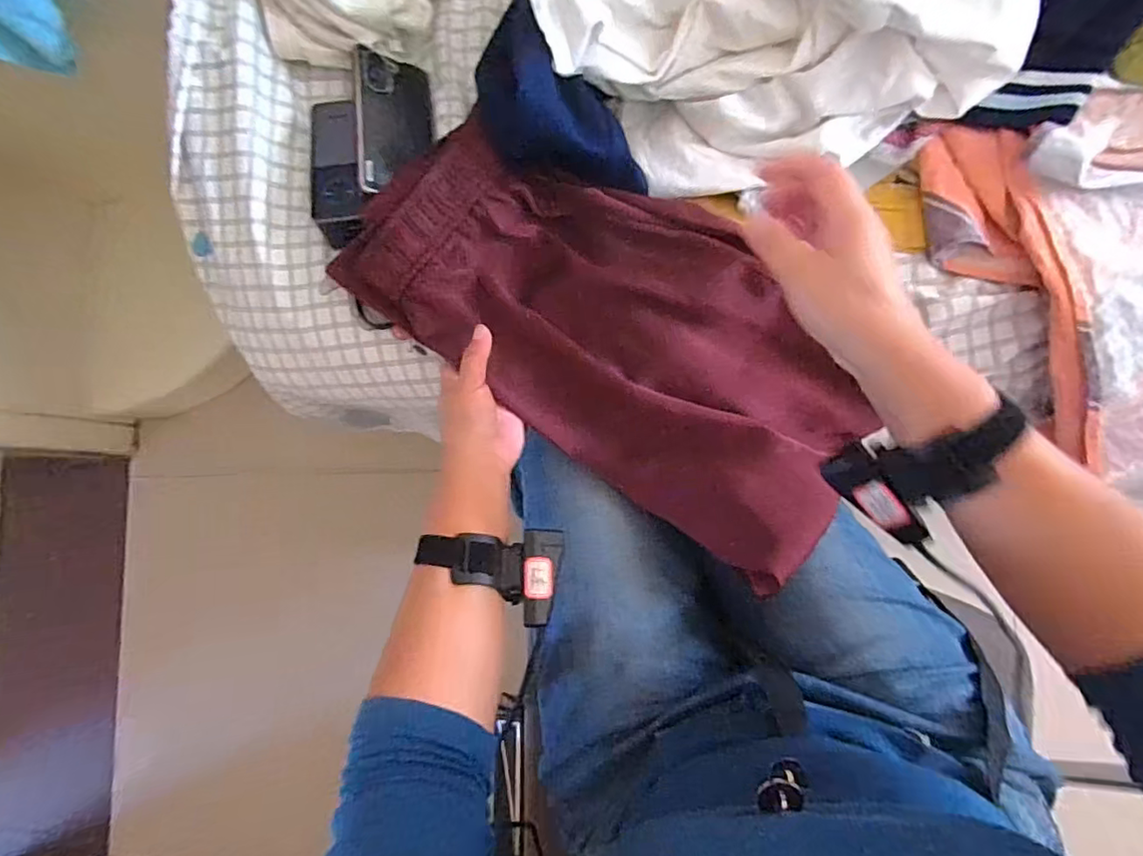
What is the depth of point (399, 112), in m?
0.538
